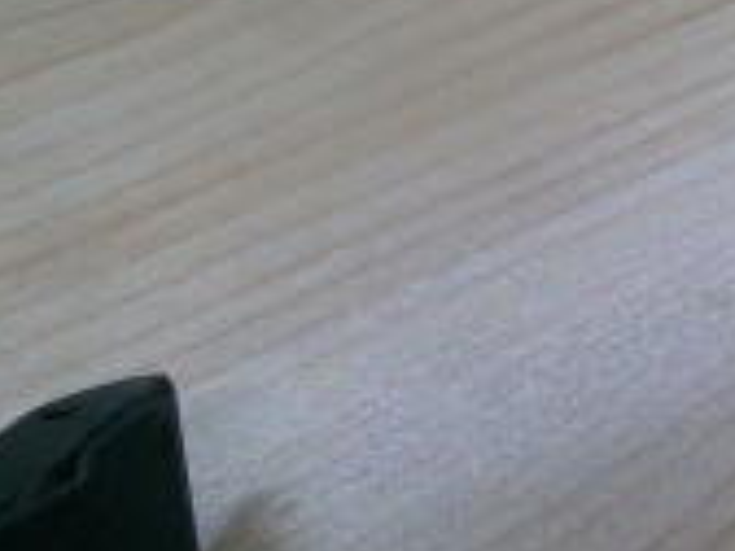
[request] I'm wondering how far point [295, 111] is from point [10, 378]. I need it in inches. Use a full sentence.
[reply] As the crow flies, point [10, 378] to point [295, 111] is 1.9 inches.
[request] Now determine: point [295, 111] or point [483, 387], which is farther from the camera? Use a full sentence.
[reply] Comparing how far point [295, 111] and point [483, 387] are from the camera, the farther is point [295, 111].
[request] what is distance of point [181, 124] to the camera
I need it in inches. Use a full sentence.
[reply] The camera sees point [181, 124] at a depth of 5.2 inches.
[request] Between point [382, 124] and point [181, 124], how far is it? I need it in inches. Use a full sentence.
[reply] Between point [181, 124] and point [382, 124], the distance is 1.0 inches.
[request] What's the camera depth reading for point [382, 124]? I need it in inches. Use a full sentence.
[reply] Looking through the camera, point [382, 124] is about 5.0 inches away.
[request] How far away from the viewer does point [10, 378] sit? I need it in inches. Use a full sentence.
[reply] From where the picture was taken, point [10, 378] is about 4.6 inches away.
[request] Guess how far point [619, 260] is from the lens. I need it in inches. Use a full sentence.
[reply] The estimated depth of point [619, 260] from the camera is 4.4 inches.
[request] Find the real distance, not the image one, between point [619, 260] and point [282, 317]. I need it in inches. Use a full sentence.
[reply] The distance from point [619, 260] to point [282, 317] is 1.6 inches.
